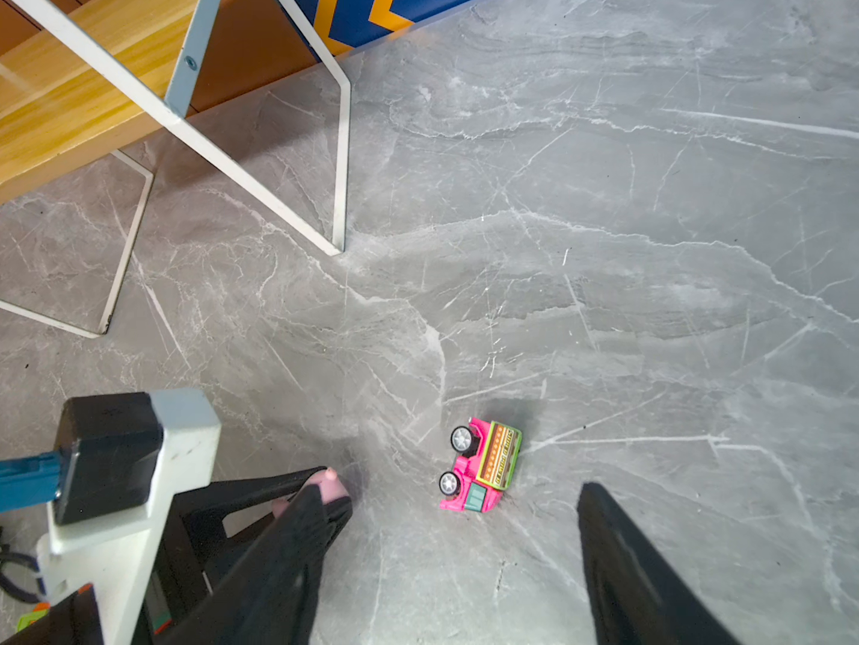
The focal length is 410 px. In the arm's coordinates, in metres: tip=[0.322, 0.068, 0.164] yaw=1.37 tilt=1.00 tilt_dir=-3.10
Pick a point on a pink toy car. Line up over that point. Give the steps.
Pink toy car: pixel (486, 442)
Spot straight below the gripper: (545, 499)
Offset right in the image ≈ -0.025 m
Offset up in the image ≈ 0.026 m
Image right, in the arm's axes = (cos(yaw), sin(yaw)) = (cos(1.37), sin(1.37)) = (0.199, 0.980)
Image up, in the arm's axes = (-sin(yaw), cos(yaw)) = (-0.980, 0.199)
Move = offset right × image right + offset up × image up = -0.025 × (0.199, 0.980) + 0.026 × (-0.980, 0.199) = (-0.030, -0.019) m
Goal = tip + move = (0.322, 0.068) + (-0.030, -0.019) = (0.292, 0.049) m
Length of the move = √((-0.030)² + (-0.019)²) = 0.036 m
Lined up to begin with (within 0.02 m)? 0.036 ≥ 0.02, so no
